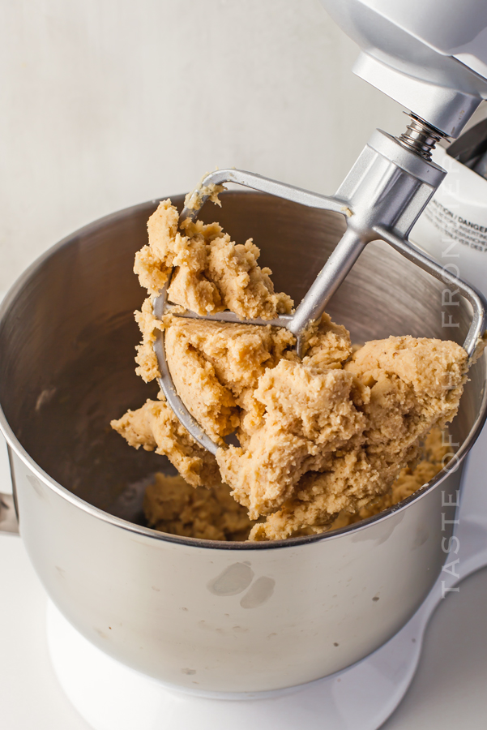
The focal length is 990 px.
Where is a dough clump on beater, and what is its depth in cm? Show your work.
Position in the image: (277, 392)
Opposite edges: (136, 271), (425, 480)
Size in the image = √((425 - 136)² + (480 - 271)²) = 357 px
Physical size ≈ 15.5 cm
Distance from the camera = focal length × physical size / size in the image = 990 × 15.5 / 357 = 43.0 cm
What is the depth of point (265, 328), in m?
0.450
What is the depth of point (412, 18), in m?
0.340
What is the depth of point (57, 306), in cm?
53.0
